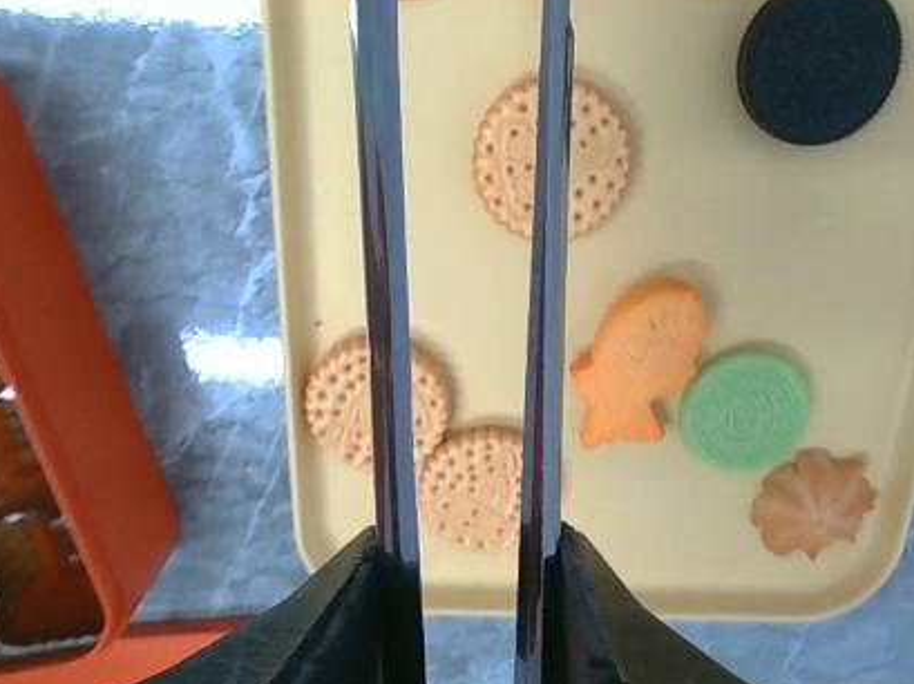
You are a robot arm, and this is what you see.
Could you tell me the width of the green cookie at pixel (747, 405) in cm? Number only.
4.4
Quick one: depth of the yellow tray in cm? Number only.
28.5
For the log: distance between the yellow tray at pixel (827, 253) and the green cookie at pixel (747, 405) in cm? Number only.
5.6
